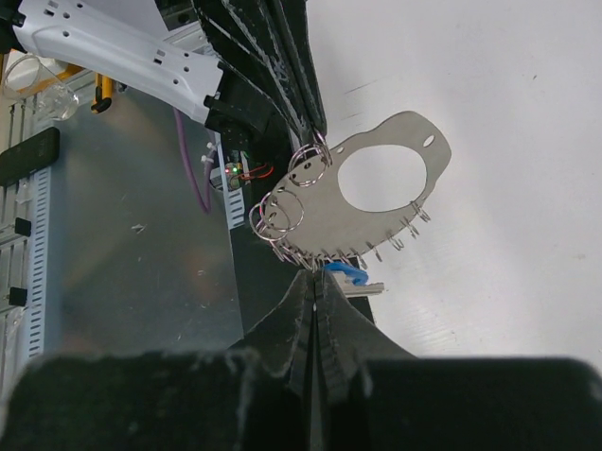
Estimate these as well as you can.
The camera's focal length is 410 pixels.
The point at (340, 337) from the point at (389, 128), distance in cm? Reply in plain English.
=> I get 46 cm.
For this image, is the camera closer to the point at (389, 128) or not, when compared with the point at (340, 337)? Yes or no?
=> no
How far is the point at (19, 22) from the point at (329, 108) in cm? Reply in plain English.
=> They're about 36 cm apart.
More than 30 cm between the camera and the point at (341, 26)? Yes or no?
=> yes
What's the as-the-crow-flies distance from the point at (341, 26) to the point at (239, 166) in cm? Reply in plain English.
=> Roughly 27 cm in a straight line.
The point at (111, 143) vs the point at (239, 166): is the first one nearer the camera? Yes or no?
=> no
